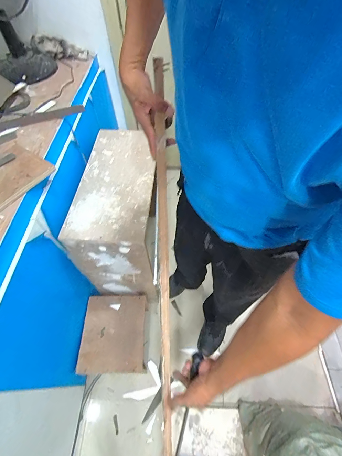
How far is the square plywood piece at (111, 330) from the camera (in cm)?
101.1
